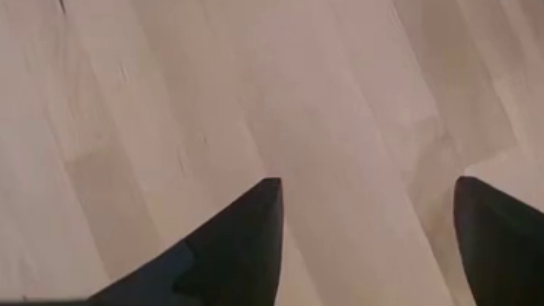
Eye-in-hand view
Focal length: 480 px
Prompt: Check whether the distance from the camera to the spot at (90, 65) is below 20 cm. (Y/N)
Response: N

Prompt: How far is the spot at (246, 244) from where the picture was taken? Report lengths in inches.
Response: It's roughly 2.9 in from the lens.

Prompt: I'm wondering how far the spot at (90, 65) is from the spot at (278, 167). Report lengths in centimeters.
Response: roughly 16.6 cm

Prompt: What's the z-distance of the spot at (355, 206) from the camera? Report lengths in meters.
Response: Estimated at 0.366 m.

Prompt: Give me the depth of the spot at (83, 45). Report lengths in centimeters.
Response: The depth is 38.7 cm.

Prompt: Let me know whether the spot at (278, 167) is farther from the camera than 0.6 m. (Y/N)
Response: N

